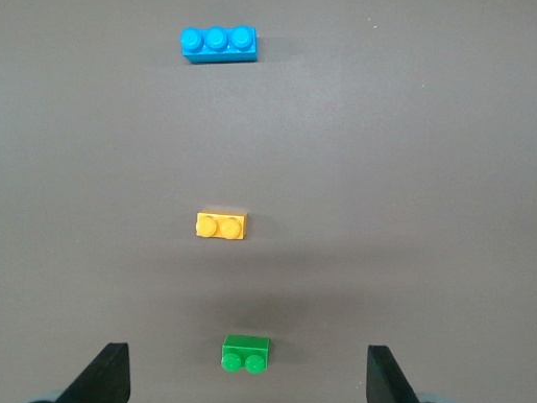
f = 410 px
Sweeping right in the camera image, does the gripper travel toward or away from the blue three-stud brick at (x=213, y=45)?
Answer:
away from
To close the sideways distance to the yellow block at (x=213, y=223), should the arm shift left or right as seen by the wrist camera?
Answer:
left
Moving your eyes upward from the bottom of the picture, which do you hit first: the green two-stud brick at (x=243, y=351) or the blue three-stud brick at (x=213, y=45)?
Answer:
the green two-stud brick
